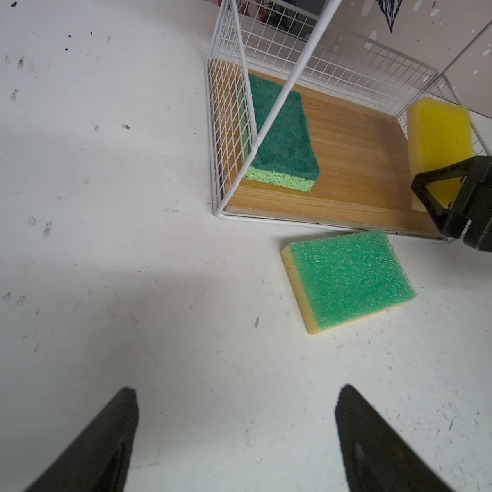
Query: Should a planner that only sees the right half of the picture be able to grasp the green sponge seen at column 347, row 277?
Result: Yes.
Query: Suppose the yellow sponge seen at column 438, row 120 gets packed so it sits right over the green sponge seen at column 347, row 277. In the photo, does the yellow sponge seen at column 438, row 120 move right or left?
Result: Left.
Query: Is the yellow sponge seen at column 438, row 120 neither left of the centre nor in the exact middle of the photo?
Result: Yes.
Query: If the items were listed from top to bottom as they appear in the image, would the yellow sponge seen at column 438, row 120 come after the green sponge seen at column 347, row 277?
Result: No.
